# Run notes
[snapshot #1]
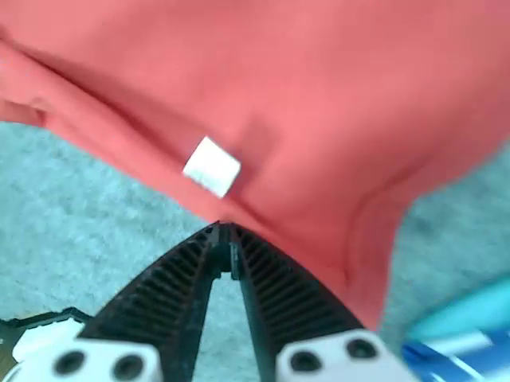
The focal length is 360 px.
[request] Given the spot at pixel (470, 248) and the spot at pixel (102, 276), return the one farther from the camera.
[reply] the spot at pixel (102, 276)
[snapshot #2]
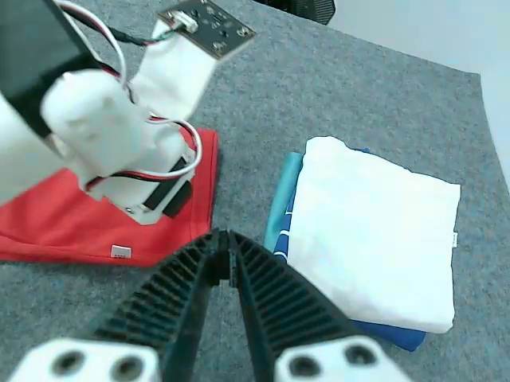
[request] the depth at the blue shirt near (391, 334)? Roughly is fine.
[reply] about 317 mm
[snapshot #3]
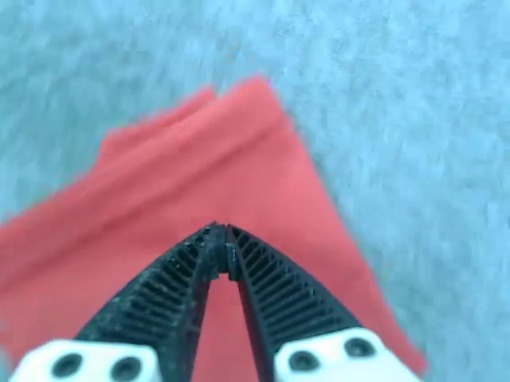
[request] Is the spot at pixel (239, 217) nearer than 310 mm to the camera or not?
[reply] yes
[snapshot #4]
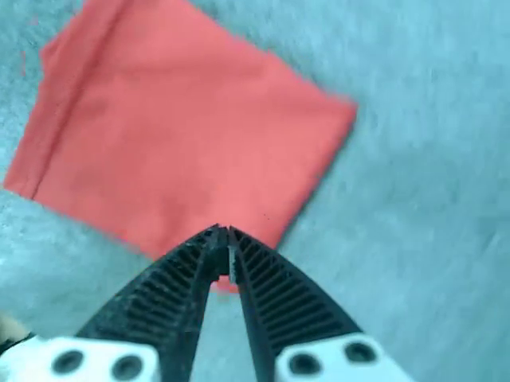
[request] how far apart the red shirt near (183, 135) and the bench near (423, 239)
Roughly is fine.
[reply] about 172 mm
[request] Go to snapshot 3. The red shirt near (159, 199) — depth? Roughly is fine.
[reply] about 175 mm
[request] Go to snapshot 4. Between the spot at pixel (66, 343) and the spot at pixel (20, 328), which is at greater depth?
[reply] the spot at pixel (20, 328)
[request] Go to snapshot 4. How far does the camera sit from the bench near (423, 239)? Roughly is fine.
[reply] about 240 mm
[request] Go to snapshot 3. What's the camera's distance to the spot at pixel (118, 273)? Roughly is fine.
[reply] about 169 mm
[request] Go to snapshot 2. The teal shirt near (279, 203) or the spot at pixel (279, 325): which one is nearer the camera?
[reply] the spot at pixel (279, 325)
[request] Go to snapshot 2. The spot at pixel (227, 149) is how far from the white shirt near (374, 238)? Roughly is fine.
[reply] about 176 mm
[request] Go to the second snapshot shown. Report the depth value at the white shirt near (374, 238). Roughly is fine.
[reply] about 343 mm
